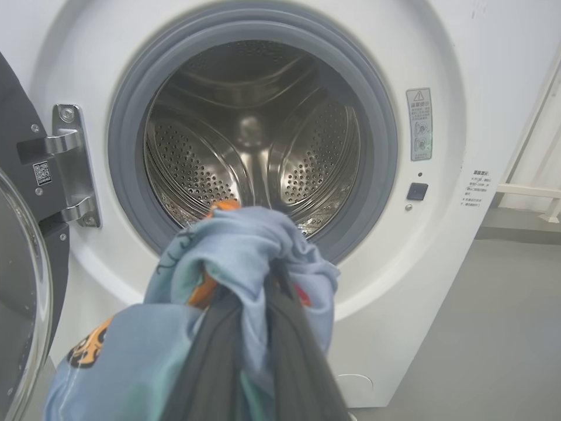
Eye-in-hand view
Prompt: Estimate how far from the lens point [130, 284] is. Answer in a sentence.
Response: By my estimate, point [130, 284] is 374 mm from the camera.

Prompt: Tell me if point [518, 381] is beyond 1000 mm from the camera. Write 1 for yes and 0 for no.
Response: 0

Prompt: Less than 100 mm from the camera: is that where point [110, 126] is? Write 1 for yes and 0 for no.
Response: 0

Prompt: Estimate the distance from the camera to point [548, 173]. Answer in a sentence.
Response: In camera coordinates, point [548, 173] has a depth of 1289 mm.

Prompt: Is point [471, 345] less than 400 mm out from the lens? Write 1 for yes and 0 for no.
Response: 0

